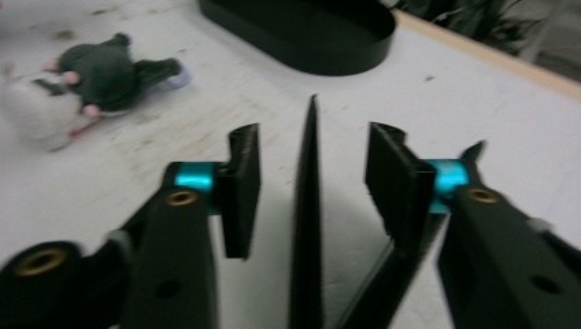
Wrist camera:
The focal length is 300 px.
Report the depth value at the spot at [14, 87]. In centimetres, please. Roughly is fine. Say it as you would aloud.

twenty-one centimetres

Which is farther out, the spot at [89, 141] or the spot at [252, 248]?

the spot at [89, 141]

depth check: the spot at [455, 156] beyond the spot at [18, 43]?

no

the depth at the spot at [419, 305] (centimetres)? Roughly is fine. Say it as you would aloud.

seventeen centimetres

does the camera sit more than 40 centimetres from the spot at [493, 159]

no

Estimate, in the real 3D scene, the distance from the spot at [14, 87] to the spot at [455, 156]. In centimetres, please. Roughly is fine. Say it as you would aloud.

thirty-four centimetres

